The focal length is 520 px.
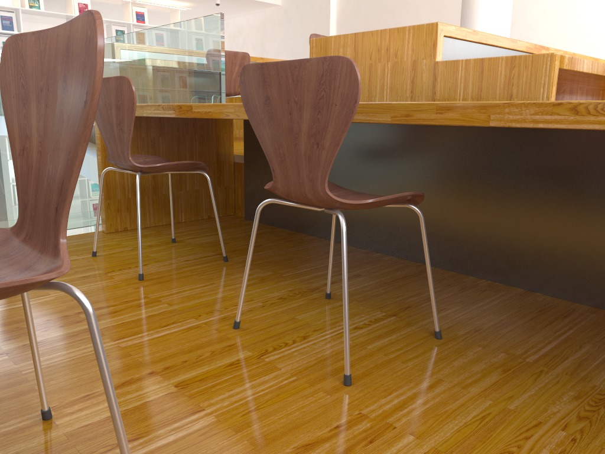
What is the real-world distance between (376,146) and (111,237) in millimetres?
1285

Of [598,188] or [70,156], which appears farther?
[598,188]

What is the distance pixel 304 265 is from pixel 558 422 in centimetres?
116

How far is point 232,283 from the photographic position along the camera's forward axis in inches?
71.4

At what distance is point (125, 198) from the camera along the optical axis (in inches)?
101

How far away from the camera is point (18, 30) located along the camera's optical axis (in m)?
7.35

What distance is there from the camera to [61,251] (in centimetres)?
67

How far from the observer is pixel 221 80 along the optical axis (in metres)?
3.00

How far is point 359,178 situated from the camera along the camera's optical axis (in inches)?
88.9

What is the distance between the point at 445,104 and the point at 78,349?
104 centimetres

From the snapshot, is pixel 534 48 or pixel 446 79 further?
pixel 534 48

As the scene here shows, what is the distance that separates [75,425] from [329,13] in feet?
26.1

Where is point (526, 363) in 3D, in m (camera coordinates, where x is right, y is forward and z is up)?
(0.54, 1.26, -0.33)

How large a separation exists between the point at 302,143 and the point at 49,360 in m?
0.78

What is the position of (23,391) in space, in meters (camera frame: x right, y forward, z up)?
(-0.59, 1.10, -0.35)

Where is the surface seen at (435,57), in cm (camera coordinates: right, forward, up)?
(55, 218, 70)

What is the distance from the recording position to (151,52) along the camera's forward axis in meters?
3.49

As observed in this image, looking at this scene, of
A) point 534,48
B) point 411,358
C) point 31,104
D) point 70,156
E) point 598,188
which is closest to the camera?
point 70,156

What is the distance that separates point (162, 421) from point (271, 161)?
628 mm

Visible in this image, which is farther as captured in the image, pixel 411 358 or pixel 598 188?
pixel 598 188

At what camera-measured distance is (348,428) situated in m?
0.99

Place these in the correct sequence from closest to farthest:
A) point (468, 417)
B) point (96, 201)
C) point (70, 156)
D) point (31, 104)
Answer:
point (70, 156) → point (31, 104) → point (468, 417) → point (96, 201)

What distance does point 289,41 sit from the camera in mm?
8711
